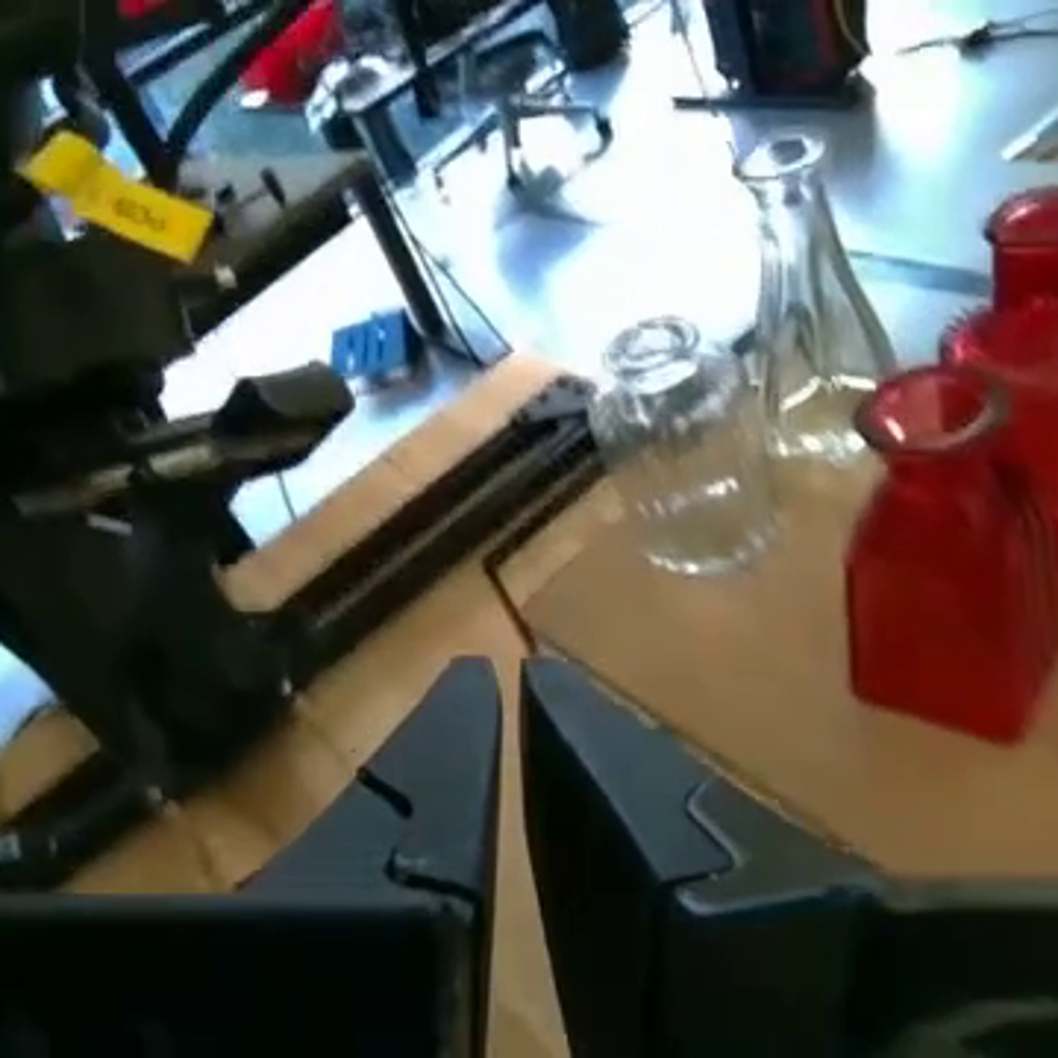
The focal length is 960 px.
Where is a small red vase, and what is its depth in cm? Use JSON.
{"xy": [953, 589], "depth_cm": 26.7}
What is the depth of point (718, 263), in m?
2.477
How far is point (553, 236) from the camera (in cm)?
300.5
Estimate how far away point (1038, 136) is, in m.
2.256
